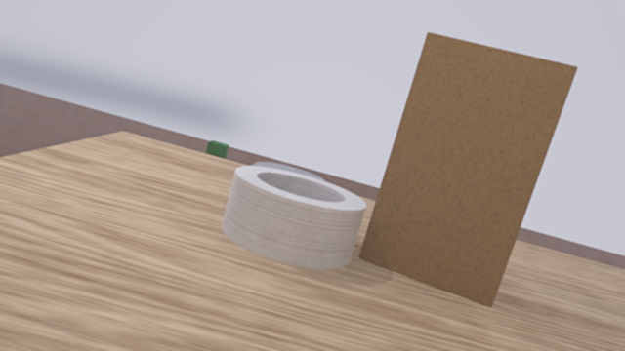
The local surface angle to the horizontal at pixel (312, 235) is 90 degrees.
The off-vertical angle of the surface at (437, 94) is 0 degrees.
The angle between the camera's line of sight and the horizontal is 10 degrees.
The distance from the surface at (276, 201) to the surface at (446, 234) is 142 millimetres.
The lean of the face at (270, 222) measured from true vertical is 0 degrees.
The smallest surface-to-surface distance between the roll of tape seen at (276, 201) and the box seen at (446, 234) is 7 millimetres.
